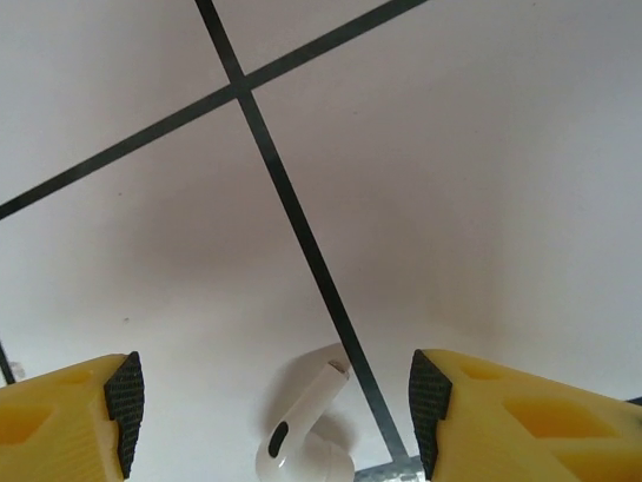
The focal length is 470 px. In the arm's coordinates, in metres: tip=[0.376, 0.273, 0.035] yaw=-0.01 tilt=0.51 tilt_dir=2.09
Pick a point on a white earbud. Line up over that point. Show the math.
White earbud: at (303, 436)
Spot straight below the gripper: (299, 340)
Gap right in the picture ≈ 0.002 m
Gap up in the picture ≈ -0.023 m
Picture right, in the arm's axes = (cos(yaw), sin(yaw)) = (cos(-0.01), sin(-0.01)) = (1.000, -0.010)
Picture up, in the arm's axes = (-sin(yaw), cos(yaw)) = (0.010, 1.000)
Move = gap right × picture right + gap up × picture up = 0.002 × (1.000, -0.010) + (-0.023) × (0.010, 1.000) = (0.002, -0.023) m
New position = tip + move = (0.376, 0.273) + (0.002, -0.023) = (0.378, 0.250) m
Length of the move = √(0.002² + (-0.023)²) = 0.023 m
Lined up already (within 0.02 m)? 0.023 ≥ 0.02, so no
